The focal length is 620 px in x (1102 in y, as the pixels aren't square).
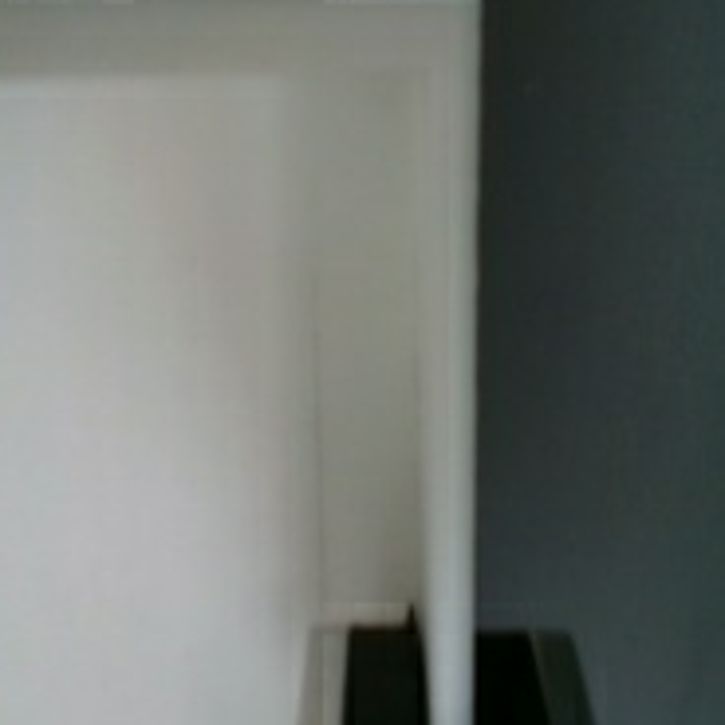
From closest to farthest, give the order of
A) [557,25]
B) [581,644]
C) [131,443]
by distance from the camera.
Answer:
[131,443] < [557,25] < [581,644]

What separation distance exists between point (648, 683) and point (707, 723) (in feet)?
0.075

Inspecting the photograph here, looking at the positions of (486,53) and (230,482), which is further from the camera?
(486,53)

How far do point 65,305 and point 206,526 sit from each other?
0.122 ft

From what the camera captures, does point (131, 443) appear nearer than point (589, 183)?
Yes

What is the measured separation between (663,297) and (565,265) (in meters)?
0.031

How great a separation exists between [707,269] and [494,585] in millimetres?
84

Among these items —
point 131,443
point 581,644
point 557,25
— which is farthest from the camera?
point 581,644

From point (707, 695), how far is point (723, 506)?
0.038 m

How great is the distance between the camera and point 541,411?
18.8 centimetres

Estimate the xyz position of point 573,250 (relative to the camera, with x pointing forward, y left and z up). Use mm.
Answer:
(181, -62, 19)

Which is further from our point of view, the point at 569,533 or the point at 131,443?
the point at 569,533

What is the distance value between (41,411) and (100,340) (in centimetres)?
1.5

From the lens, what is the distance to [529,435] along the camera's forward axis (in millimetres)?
189

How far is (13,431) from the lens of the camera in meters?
0.131

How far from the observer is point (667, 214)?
0.589 ft

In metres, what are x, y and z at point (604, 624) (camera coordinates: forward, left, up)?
(0.199, -0.078, -0.048)

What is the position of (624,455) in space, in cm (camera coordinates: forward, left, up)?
(19.0, -8.1, -1.6)

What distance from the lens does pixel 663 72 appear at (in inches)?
6.83

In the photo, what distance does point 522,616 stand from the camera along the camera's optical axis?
0.652ft

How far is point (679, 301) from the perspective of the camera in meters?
0.183

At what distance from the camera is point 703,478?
7.54 inches

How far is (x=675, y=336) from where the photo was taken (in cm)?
18.5
